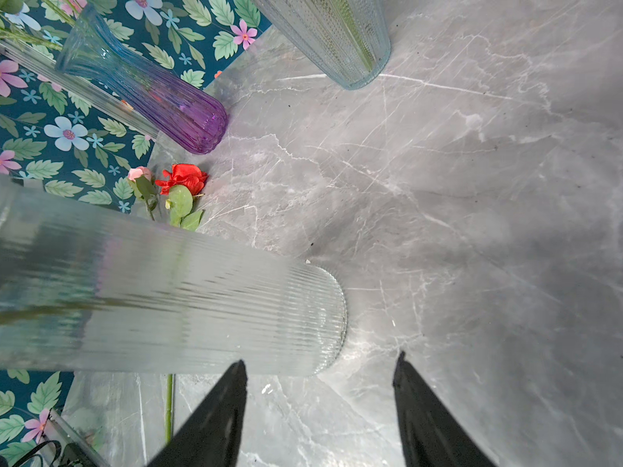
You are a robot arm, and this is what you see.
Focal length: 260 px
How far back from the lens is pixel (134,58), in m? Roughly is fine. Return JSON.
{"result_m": 0.40}

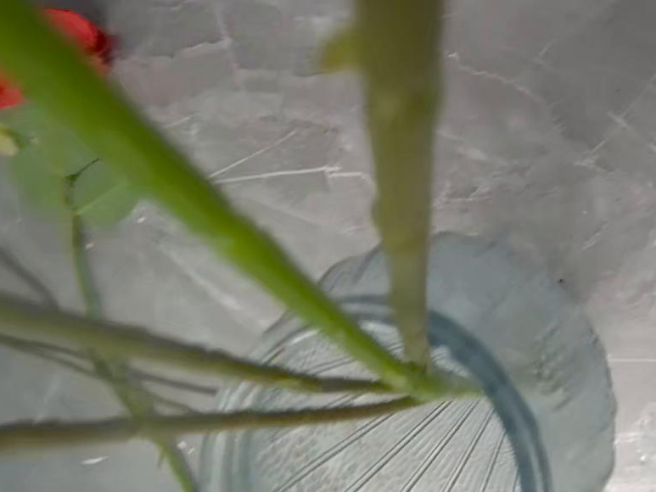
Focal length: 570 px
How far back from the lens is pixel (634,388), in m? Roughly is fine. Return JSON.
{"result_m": 0.26}

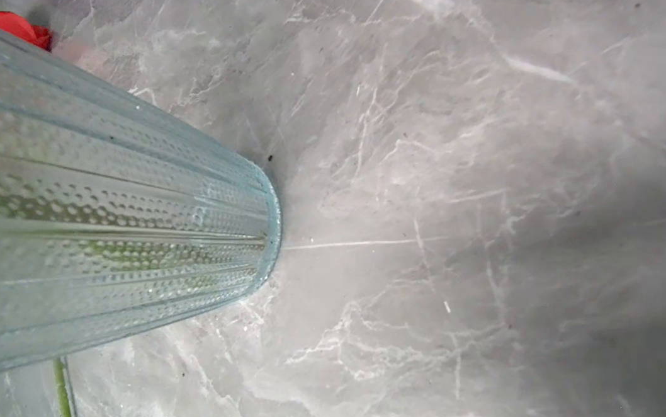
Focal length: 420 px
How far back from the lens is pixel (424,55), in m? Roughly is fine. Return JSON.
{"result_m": 0.16}

